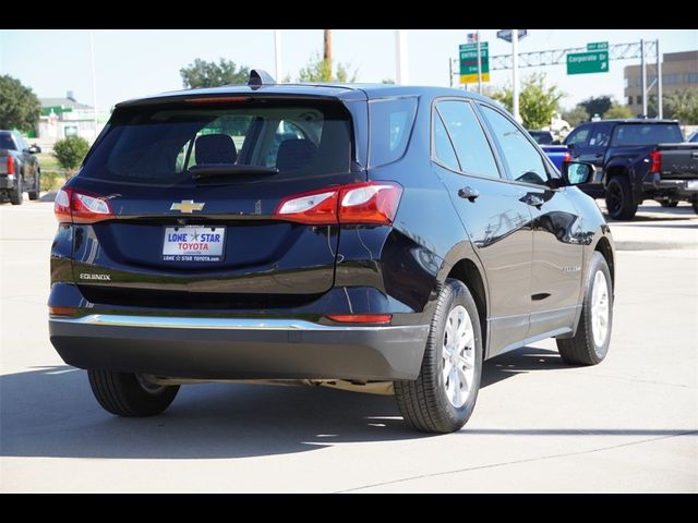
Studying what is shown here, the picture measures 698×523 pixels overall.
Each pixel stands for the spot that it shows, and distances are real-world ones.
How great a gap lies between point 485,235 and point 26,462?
104 inches

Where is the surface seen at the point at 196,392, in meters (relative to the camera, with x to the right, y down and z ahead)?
(-0.95, 0.82, 8.01)

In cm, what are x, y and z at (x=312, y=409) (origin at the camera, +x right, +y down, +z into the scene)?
(-21, 85, 735)

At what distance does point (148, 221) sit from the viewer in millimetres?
6148

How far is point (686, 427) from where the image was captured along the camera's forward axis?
6.74 m

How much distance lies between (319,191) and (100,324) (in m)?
1.25

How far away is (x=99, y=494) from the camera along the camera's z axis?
538cm

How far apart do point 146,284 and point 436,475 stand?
165 cm

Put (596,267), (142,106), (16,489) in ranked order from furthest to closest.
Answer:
(596,267) → (142,106) → (16,489)

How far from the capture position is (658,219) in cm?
2552

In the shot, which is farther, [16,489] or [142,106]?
[142,106]

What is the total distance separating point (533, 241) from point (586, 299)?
1093 millimetres

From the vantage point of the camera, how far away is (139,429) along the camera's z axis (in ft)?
22.4

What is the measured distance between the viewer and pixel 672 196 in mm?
23734

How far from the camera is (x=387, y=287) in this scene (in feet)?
19.4

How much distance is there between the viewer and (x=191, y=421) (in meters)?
7.05

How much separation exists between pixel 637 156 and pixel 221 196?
63.7 feet

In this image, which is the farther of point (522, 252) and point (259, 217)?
point (522, 252)

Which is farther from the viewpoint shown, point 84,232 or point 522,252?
point 522,252

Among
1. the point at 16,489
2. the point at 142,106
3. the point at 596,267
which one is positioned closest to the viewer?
the point at 16,489

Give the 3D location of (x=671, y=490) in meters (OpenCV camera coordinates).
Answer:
(1.35, 0.96, 5.37)

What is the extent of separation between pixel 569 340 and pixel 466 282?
205 centimetres

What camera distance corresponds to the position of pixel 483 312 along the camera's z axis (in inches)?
274
